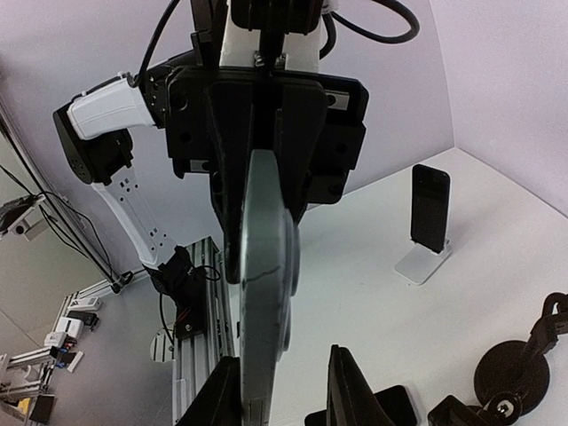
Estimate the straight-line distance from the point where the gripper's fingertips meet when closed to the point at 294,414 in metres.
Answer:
0.374

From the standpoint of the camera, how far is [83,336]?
2.165 ft

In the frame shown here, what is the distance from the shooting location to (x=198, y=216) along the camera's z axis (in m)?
0.763

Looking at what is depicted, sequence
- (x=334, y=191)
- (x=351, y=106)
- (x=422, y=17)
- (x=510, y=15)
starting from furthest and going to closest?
(x=422, y=17) → (x=510, y=15) → (x=334, y=191) → (x=351, y=106)

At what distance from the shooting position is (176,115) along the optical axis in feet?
0.457

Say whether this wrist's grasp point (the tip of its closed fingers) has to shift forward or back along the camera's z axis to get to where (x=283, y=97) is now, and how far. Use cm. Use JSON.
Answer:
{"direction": "forward", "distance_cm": 2.3}

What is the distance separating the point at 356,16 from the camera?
583 mm

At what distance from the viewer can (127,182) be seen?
0.437 metres

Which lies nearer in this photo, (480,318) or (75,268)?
(480,318)

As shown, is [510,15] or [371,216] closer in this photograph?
[510,15]

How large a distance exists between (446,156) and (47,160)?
41.14 inches

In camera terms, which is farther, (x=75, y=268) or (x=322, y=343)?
(x=75, y=268)

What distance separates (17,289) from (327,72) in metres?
1.396

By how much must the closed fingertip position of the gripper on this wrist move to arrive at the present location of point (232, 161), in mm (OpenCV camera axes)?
(-15, -70, 9)

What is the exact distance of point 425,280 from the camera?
48.0 cm

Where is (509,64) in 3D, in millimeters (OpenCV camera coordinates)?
(480, -308, 451)

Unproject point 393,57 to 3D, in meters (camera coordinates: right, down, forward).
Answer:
(0.284, -0.383, 0.646)

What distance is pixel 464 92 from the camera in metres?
0.644

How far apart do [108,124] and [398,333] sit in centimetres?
49.8

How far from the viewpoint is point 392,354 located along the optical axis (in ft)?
1.317

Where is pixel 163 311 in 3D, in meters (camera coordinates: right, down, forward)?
(-0.261, 0.224, 0.643)

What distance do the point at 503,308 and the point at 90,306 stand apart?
0.958 meters

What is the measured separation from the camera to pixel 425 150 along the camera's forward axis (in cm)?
79.0

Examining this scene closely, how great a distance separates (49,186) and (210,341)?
21.52 inches

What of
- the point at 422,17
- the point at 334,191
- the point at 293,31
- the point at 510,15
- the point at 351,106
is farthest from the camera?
the point at 422,17

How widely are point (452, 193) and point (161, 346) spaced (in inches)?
28.41

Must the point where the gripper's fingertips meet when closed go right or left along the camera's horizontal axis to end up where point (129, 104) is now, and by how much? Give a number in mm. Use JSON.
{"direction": "left", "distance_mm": 150}
